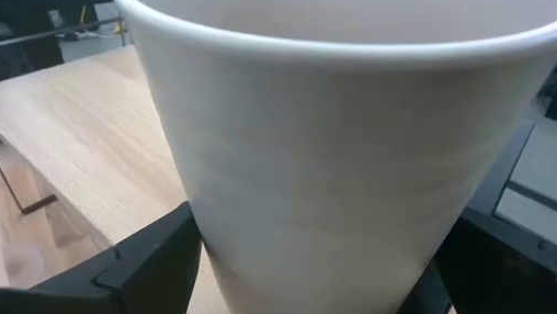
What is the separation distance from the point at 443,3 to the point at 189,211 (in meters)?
0.09

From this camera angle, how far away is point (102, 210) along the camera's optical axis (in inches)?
7.64

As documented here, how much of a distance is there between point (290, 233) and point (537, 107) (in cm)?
285.9

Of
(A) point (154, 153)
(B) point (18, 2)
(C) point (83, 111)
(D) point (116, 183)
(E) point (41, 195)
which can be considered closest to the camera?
(D) point (116, 183)

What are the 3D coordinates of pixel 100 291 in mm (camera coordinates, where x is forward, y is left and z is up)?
(58, 29, -22)

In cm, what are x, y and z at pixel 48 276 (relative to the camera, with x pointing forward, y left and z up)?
(33.1, 21.6, -11.2)

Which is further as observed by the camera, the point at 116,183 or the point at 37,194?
the point at 37,194

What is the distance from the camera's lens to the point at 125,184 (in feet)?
0.69

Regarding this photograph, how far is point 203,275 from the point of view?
0.523 feet

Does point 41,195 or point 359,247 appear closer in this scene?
point 359,247

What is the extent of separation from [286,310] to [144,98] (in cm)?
26.9

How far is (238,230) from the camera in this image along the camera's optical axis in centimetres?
6.8

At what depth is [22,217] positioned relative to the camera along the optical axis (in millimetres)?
392

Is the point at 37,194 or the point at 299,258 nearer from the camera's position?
the point at 299,258

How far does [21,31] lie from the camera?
79.7 cm

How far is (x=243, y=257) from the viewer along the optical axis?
0.07 m

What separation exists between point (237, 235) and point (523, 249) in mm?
57

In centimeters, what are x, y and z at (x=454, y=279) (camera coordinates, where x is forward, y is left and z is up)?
(9.0, -4.4, -3.1)

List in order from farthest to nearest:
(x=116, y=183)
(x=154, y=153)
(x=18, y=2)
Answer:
(x=18, y=2) → (x=154, y=153) → (x=116, y=183)

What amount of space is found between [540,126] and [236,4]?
2.56 m

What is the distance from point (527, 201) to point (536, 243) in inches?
73.11

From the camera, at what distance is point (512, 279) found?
0.07m

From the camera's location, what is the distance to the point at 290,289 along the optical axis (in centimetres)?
7.4
